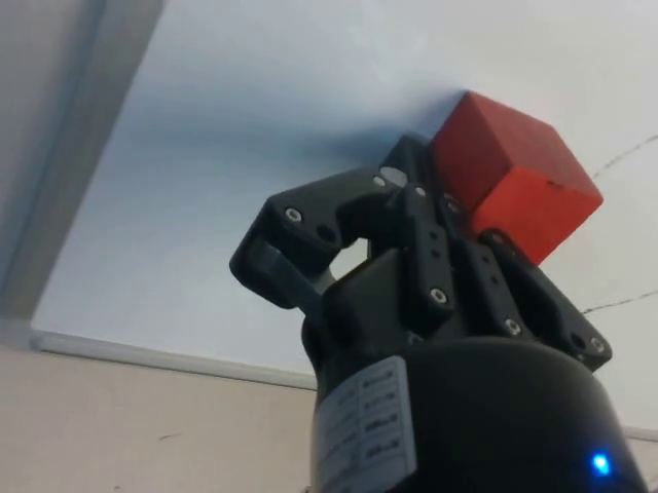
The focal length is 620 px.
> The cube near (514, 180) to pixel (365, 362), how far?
Estimated: 121 mm.
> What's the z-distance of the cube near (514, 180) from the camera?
Estimated at 220 mm.
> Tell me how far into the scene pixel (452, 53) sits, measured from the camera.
Depth: 242 mm.
